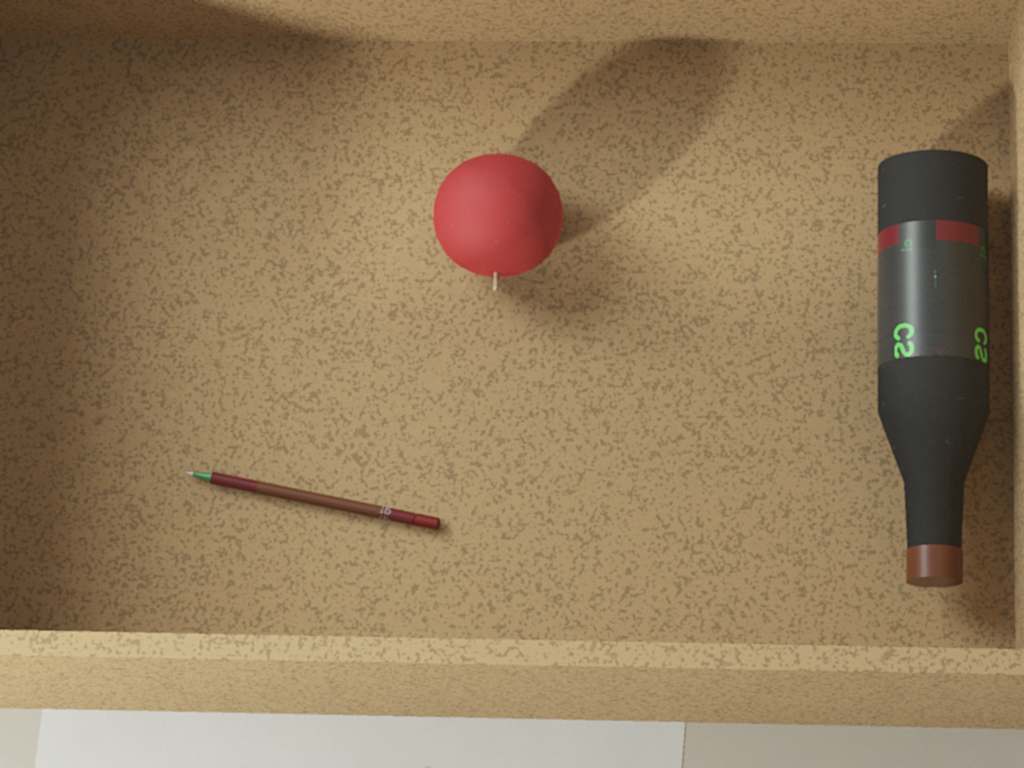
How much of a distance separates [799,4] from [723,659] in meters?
0.400

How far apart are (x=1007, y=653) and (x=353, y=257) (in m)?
0.457

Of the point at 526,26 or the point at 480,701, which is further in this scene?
the point at 526,26

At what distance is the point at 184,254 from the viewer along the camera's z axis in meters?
1.730

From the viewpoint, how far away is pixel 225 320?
5.636ft

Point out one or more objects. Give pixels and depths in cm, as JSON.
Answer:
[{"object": "pen", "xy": [319, 499], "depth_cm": 168.0}]

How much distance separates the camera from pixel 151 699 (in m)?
1.626

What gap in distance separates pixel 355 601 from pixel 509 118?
28.9 cm

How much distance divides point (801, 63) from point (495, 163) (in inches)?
7.76

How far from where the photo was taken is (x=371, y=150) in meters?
1.738

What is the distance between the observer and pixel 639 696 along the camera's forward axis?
5.141 ft

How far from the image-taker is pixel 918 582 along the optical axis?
63.97 inches

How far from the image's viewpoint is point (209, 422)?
1.703 meters

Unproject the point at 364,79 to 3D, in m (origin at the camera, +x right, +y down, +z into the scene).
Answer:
(-0.084, -0.173, 1.750)

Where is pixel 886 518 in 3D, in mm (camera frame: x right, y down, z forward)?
(203, 73, 1664)

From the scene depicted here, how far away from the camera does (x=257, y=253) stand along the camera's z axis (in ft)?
5.666

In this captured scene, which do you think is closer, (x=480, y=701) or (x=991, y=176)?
(x=480, y=701)
